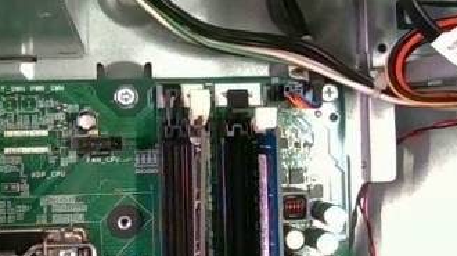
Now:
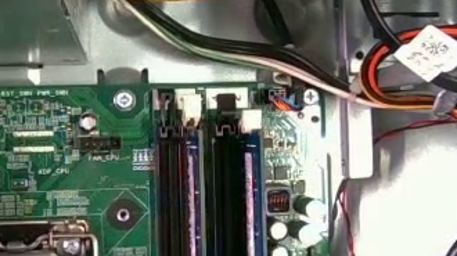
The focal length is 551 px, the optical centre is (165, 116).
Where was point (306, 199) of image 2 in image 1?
[325, 205]
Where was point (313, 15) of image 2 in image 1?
[331, 5]
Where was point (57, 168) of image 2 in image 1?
[52, 171]
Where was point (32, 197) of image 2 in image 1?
[25, 202]
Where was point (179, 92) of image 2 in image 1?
[186, 87]
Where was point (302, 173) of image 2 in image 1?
[320, 177]
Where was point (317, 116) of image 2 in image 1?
[336, 115]
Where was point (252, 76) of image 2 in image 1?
[265, 71]
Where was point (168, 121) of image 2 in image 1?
[174, 119]
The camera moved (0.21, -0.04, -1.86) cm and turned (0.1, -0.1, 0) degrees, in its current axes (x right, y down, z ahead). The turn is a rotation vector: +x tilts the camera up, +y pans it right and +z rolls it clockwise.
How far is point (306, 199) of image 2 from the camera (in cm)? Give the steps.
In image 1: (325, 205)
Lens distortion: small
Corrected for the turn = (325, 205) rotated by (-0.1, 0.1, 0) degrees = (326, 206)
Parallax in x = 326 - 306 = 20 px
Pixels from centre = 326 - 165 = 161 px
Depth = (focal length * move right - pixels from centre * move ahead) / parallax = (551 * 0.21 - 161 * (-1.86)) / 20 = (115.71 - (-299.46)) / 20 = 415.17 / 20 = 20.8 cm
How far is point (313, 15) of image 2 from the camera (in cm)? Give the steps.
In image 1: (331, 5)
Lens distortion: small
Corrected for the turn = (331, 5) rotated by (-0.1, 0.1, 0) degrees = (332, 6)
Parallax in x = 332 - 313 = 19 px
Pixels from centre = 332 - 165 = 167 px
Depth = (focal length * move right - pixels from centre * move ahead) / parallax = (551 * 0.21 - 167 * (-1.86)) / 19 = (115.71 - (-310.62)) / 19 = 426.33 / 19 = 22.4 cm
